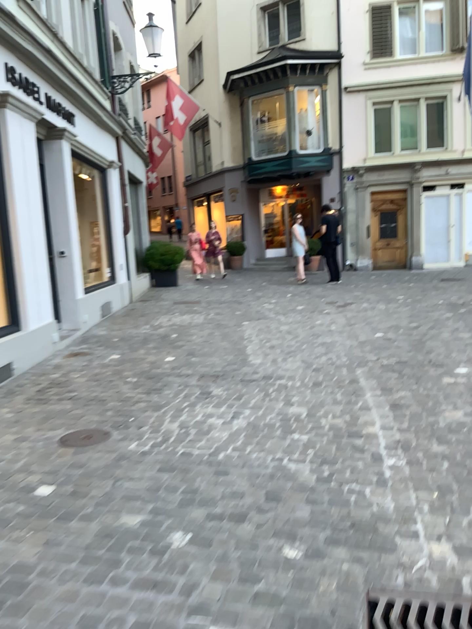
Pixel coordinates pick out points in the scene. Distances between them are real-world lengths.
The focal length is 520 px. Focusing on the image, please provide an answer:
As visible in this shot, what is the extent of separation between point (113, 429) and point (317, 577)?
1.89 meters

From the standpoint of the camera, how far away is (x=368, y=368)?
481 cm

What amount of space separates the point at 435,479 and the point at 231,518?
1085mm

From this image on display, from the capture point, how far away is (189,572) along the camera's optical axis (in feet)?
6.66

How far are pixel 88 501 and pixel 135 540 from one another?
1.47 ft

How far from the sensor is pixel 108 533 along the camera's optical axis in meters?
2.31

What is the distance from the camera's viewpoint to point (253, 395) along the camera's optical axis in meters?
4.16

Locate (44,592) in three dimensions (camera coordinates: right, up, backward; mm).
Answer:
(-703, -1049, -1932)

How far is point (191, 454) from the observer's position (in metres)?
3.11

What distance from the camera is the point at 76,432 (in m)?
3.46

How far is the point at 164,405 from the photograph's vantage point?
156 inches

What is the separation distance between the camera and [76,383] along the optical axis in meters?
4.55

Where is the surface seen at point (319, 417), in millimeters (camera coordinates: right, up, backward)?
(588, -765, -3641)

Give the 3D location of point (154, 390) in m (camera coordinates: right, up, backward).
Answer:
(-0.66, -0.68, -4.32)

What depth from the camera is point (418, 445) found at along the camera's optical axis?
312cm

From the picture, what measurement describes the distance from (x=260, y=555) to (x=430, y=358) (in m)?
3.39

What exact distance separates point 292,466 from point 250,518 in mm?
568

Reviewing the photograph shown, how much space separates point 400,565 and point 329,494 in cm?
59
